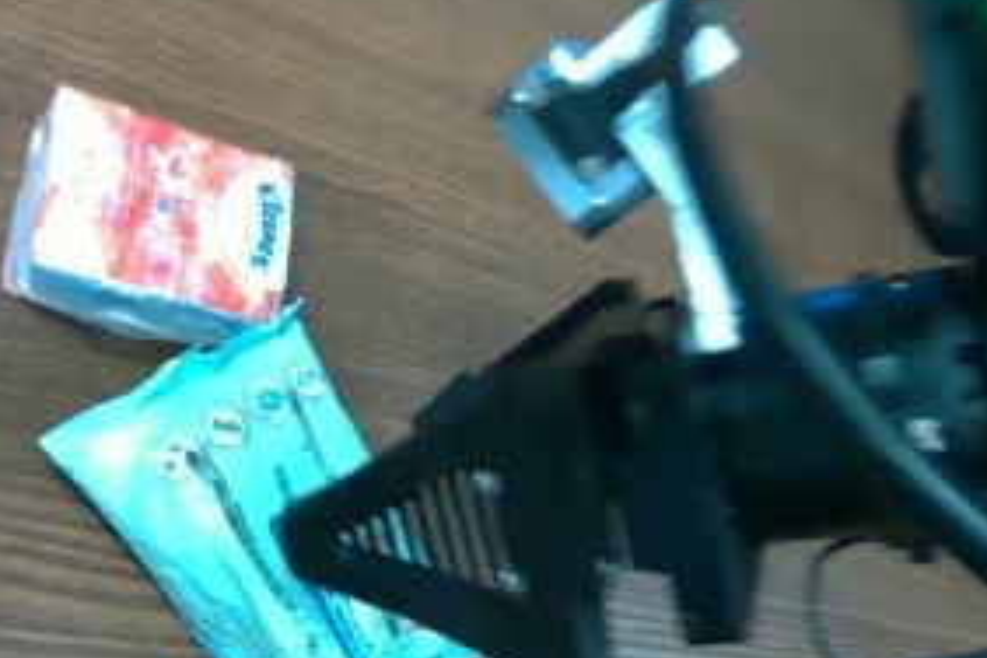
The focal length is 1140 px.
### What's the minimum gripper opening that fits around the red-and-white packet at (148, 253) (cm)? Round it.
7 centimetres

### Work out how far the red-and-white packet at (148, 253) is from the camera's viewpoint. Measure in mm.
301 millimetres

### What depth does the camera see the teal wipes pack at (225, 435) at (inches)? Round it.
12 inches

